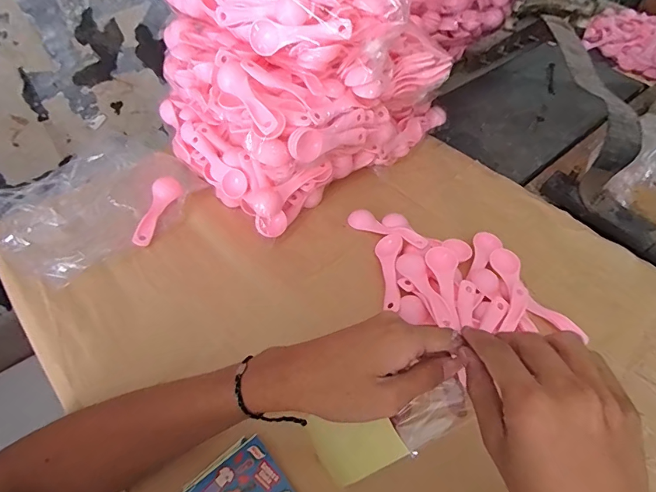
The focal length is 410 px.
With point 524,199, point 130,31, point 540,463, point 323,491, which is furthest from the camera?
point 130,31

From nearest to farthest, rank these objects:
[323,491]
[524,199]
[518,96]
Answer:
[323,491] → [524,199] → [518,96]

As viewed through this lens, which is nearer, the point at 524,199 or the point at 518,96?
the point at 524,199

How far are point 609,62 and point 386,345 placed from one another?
1.035 metres

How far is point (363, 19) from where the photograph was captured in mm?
451

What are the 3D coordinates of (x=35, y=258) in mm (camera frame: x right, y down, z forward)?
(-338, 14, 478)

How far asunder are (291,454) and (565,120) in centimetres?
74.6

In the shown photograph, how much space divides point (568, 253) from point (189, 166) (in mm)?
522

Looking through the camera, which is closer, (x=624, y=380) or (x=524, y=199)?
(x=624, y=380)

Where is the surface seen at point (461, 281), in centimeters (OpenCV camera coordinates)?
(14.8, 3.9, 45.0)

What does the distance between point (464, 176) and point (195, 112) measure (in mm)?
404

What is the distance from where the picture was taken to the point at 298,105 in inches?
18.25

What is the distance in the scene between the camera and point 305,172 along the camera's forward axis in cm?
51.4

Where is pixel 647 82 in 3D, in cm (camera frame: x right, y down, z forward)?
(70.4, -36.0, 88.7)

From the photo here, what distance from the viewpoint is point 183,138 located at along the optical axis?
1.826 ft

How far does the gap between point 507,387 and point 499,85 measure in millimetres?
760

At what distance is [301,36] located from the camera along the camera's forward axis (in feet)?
1.462

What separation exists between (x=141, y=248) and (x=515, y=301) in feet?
1.450

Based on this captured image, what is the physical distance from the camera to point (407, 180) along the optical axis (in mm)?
604

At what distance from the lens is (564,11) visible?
734 millimetres

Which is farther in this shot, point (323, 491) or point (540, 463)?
point (323, 491)

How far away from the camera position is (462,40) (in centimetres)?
76.2

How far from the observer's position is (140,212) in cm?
51.5
